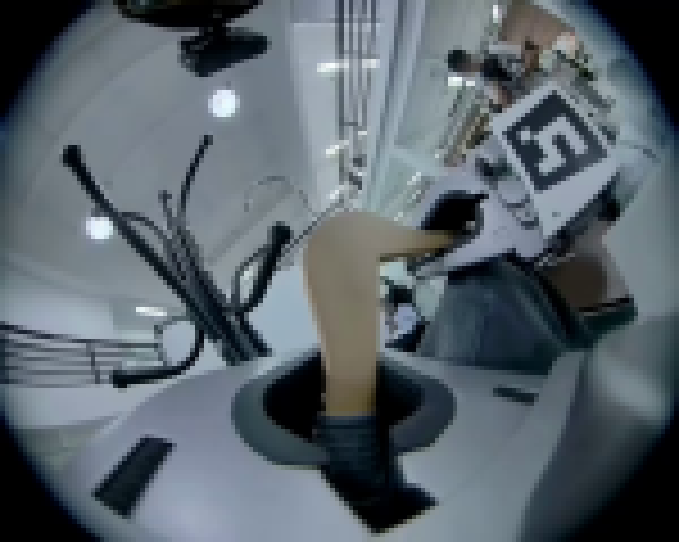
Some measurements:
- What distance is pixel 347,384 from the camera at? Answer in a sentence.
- It's 8.3 cm away.
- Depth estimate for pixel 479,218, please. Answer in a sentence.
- That's 10.9 cm.
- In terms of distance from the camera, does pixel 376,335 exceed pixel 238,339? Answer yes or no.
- No
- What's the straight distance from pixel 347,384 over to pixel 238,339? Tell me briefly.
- Estimated: 12.9 cm.
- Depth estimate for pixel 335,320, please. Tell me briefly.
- 9.1 cm.
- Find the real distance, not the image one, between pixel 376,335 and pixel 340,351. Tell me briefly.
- ~2.3 cm
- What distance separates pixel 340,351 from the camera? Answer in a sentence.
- I'd estimate 8.5 cm.
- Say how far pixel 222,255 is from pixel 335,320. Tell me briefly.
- Estimated: 617.5 cm.
